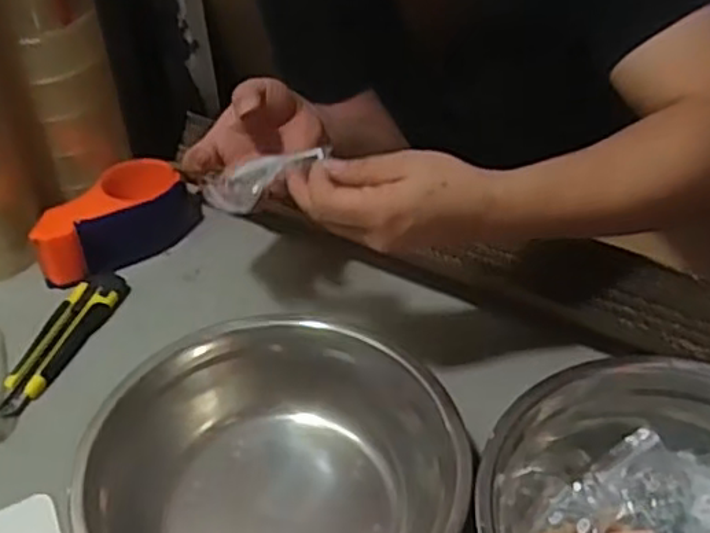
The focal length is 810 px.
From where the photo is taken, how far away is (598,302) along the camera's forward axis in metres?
0.623

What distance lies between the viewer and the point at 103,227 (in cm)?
72.6

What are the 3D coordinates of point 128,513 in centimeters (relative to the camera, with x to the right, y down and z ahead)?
(-14.8, 16.0, 52.4)

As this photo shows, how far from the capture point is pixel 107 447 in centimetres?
52.9

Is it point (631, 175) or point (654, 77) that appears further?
point (654, 77)

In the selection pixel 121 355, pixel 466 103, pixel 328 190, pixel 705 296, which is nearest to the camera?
pixel 328 190

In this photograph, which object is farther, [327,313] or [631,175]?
[327,313]

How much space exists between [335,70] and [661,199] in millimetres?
385

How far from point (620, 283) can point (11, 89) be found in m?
0.523

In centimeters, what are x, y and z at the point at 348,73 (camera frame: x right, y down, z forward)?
(-0.7, -19.7, 82.7)

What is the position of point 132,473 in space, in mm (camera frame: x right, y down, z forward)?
(-147, 136, 531)

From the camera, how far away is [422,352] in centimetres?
70.6

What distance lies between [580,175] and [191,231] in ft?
1.289

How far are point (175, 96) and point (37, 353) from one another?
51.1cm

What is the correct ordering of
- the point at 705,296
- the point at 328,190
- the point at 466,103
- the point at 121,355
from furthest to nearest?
1. the point at 466,103
2. the point at 121,355
3. the point at 705,296
4. the point at 328,190

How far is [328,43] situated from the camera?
81.1 centimetres

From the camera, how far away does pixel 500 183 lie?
51.9 centimetres

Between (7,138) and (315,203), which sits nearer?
(315,203)

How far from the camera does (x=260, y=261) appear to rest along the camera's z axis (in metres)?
0.760

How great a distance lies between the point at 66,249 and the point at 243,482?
273mm

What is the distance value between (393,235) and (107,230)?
1.076 feet

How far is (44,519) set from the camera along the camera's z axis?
42.6 centimetres

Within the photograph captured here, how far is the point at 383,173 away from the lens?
52.2 cm
